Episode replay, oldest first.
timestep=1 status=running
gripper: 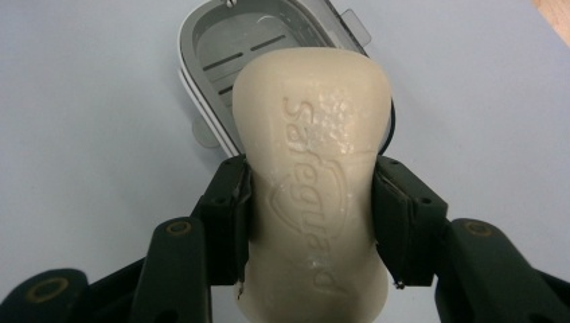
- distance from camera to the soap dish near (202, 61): 16.0cm.
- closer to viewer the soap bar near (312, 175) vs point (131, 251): The soap bar near (312, 175).
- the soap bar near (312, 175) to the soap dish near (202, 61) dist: 11.2cm.
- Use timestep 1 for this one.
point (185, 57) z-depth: 14.7cm.
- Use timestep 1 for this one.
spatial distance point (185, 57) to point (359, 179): 11.2cm.
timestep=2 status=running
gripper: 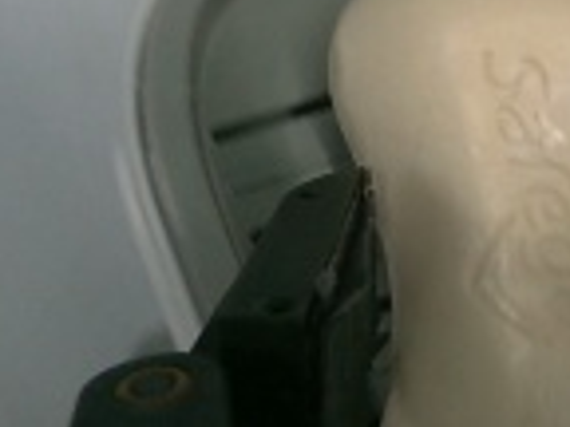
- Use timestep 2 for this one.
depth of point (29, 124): 17.2cm.
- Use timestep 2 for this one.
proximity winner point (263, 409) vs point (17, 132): Point (263, 409).
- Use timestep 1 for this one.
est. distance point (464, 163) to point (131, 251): 23.0cm.
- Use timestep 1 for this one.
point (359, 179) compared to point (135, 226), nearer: Point (359, 179).
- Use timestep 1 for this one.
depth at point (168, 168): 19.1cm.
